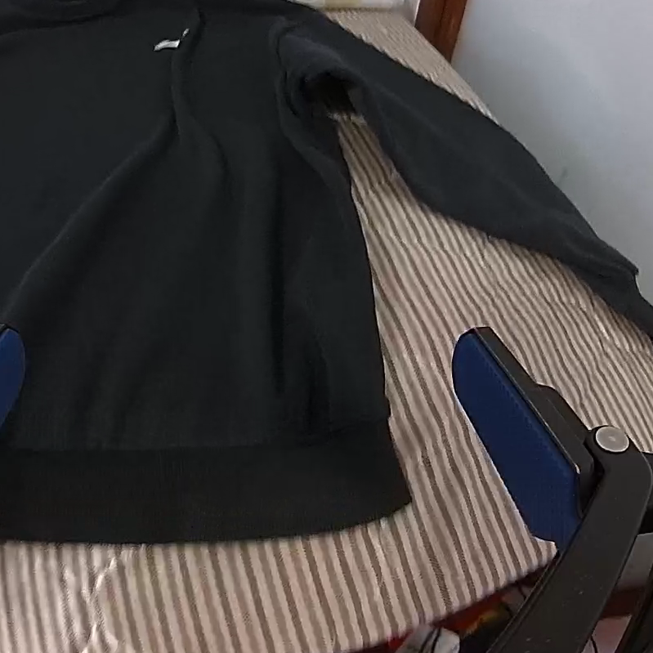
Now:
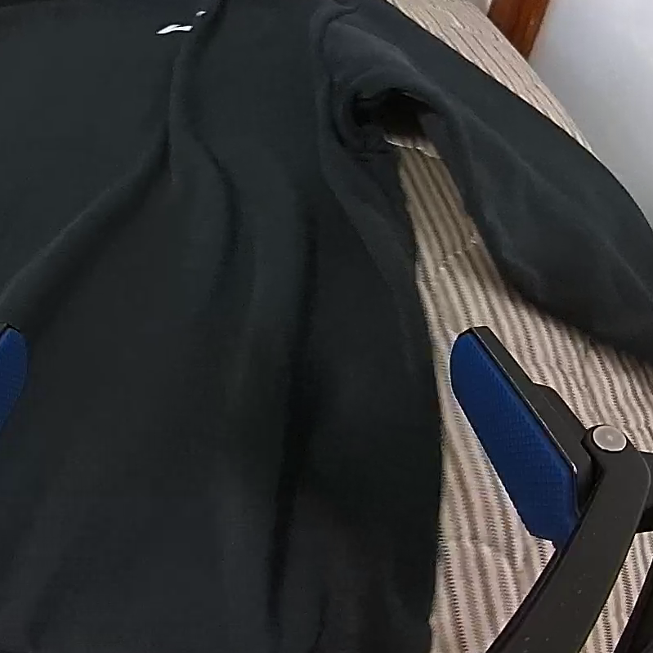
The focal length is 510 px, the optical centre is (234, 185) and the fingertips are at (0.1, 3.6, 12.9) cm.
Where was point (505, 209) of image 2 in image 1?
[415, 152]
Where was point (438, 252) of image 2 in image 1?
[367, 182]
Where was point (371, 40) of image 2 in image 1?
[317, 47]
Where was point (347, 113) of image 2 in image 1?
[300, 99]
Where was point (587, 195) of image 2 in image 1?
[487, 146]
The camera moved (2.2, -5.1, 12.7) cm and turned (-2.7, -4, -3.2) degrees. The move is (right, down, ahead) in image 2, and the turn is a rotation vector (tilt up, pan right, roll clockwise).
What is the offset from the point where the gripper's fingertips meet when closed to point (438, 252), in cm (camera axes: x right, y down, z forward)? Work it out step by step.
In image 1: (367, 182)
Lens distortion: large, but it mostly cancels out here
Corrected for the turn = (367, 182) rotated by (2.7, 4, 3.2) degrees = (407, 166)
Disparity in y = 166 − 252 = -86 px
Pixels from centre = 166 − 185 = -19 px
Depth = (focal length × move down − pixels from centre × move ahead) / disparity = (510 × (-5.1) − (-19) × 12.7) / (-86) = (-2601 − (-241.3)) / (-86) = -2359.7 / (-86) = 27.4 cm
Right of the camera ≈ 11.7 cm
Down from the camera ≈ 3.8 cm
From the fingertips = (right, down, depth) − fingertips = (11.7, 3.8, 27.4) − (0.1, 3.6, 12.9) = (11.6, 0.2, 14.5) cm
Would the fingertips close on that exact spot? no
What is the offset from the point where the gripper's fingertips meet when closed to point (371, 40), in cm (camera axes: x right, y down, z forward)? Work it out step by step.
In image 1: (317, 47)
Lens distortion: too large to triangulate
Depth ≈ 32.7 cm
Right of the camera ≈ 9.3 cm
Down from the camera ≈ -9.8 cm
From the fingertips = (right, down, depth) − fingertips = (9.3, -9.8, 32.7) − (0.1, 3.6, 12.9) = (9.2, -13.4, 19.8) cm
Would the fingertips close on that exact spot? no
